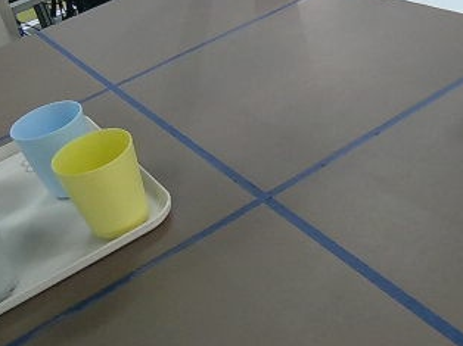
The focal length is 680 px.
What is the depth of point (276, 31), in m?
0.99
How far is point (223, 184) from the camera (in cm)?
68.2
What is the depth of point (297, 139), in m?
0.72
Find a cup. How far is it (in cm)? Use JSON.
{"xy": [98, 168], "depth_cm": 59.3}
